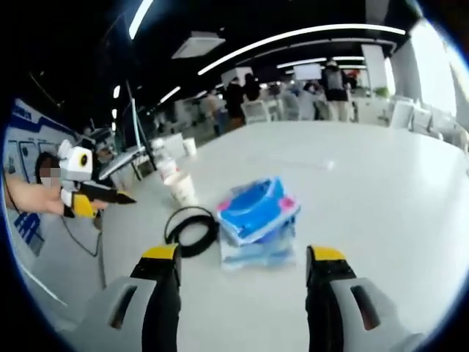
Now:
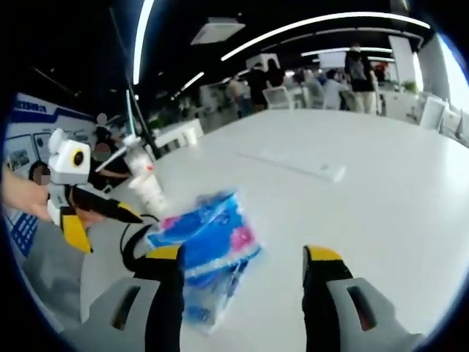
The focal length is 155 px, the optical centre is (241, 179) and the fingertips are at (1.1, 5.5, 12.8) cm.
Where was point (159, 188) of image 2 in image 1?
[192, 185]
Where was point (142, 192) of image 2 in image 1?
[178, 188]
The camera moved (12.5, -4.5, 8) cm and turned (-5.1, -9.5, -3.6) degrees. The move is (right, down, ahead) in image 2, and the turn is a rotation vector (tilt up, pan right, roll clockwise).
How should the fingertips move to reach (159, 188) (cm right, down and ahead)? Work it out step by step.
Same point in image 1: (192, 185)
Lens distortion: too large to triangulate
Depth by eye ~ 30.9 cm
Right of the camera ~ -18.3 cm
Down from the camera ~ 1.9 cm
From the fingertips = (right, down, depth) - fingertips = (-18.3, 1.9, 30.9) - (1.1, 5.5, 12.8) = (-19.4, -3.6, 18.1) cm
Is that point where the fingertips would close? no
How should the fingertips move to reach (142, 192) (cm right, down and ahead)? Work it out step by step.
Same point in image 1: (178, 188)
Lens distortion: too large to triangulate
Depth by eye ~ 26.8 cm
Right of the camera ~ -20.2 cm
Down from the camera ~ 2.6 cm
From the fingertips = (right, down, depth) - fingertips = (-20.2, 2.6, 26.8) - (1.1, 5.5, 12.8) = (-21.3, -2.9, 14.0) cm
Is that point where the fingertips would close? no
